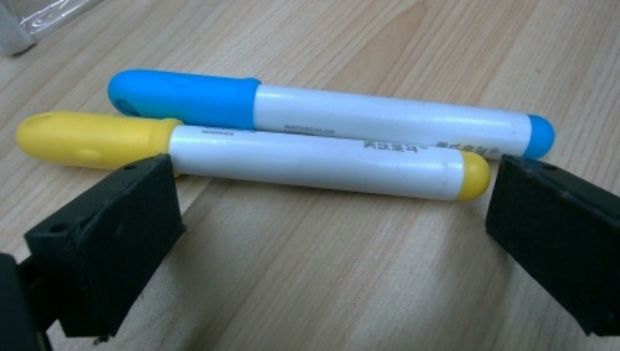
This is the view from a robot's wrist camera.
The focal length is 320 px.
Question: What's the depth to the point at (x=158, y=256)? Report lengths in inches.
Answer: roughly 2.9 in

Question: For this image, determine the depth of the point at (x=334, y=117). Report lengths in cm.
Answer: roughly 9.3 cm

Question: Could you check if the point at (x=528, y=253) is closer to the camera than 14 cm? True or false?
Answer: true

